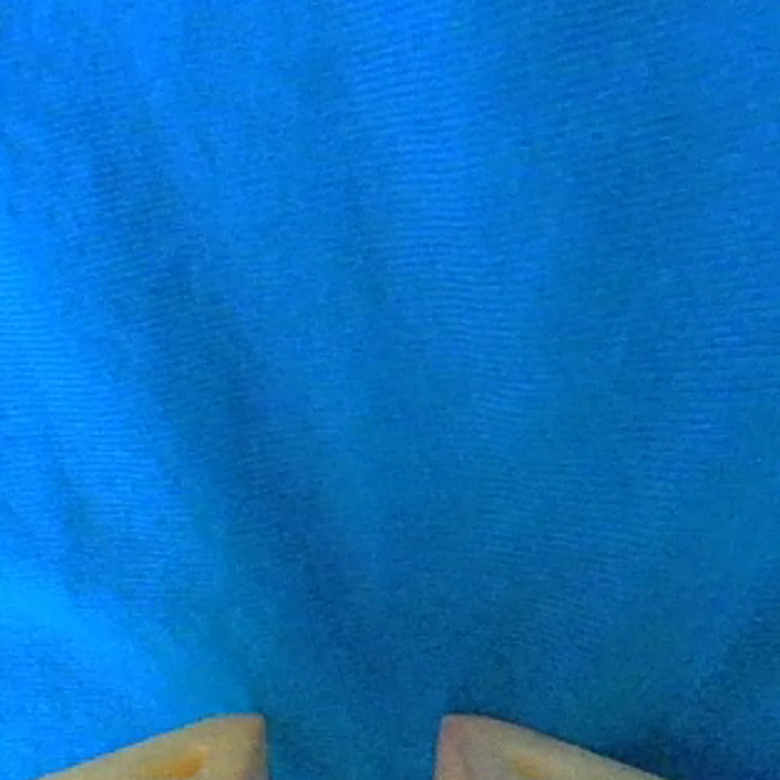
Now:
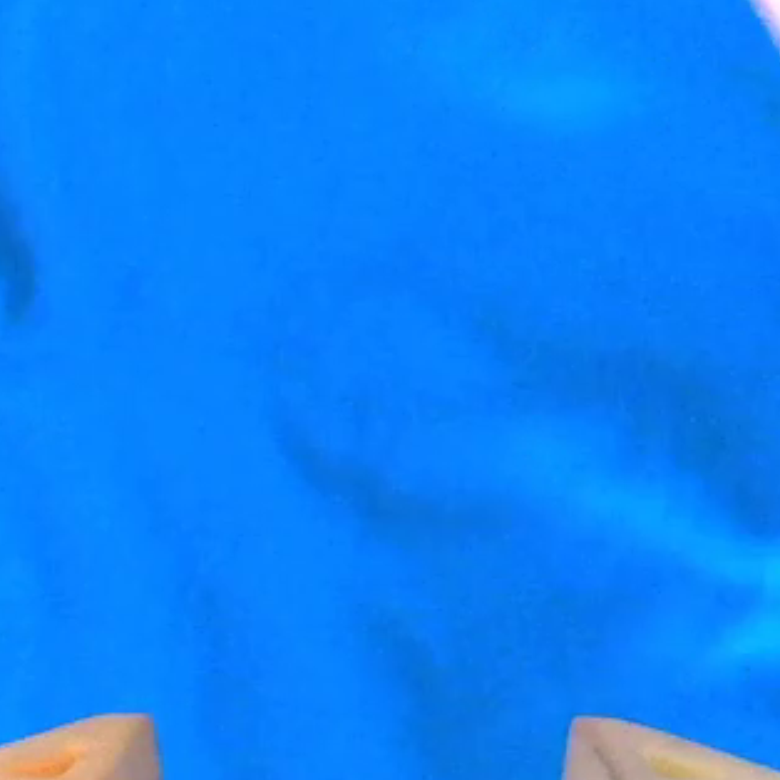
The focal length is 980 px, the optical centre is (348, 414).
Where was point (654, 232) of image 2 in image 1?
out of view
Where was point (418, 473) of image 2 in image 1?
out of view
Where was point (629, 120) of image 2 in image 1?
out of view
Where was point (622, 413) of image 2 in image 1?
out of view
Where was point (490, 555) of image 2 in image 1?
out of view
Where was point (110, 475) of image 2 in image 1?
out of view
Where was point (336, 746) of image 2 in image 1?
out of view
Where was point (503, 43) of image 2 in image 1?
out of view
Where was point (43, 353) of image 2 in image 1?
out of view
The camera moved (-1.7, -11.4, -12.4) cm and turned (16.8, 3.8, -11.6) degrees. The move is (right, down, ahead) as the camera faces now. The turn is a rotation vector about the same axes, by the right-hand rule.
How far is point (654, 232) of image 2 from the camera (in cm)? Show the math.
Same point in image 1: out of view, so can't triangulate
Depth ~ 18.2 cm
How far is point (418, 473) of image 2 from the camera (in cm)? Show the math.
Same point in image 1: out of view, so can't triangulate
Depth ~ 19.5 cm
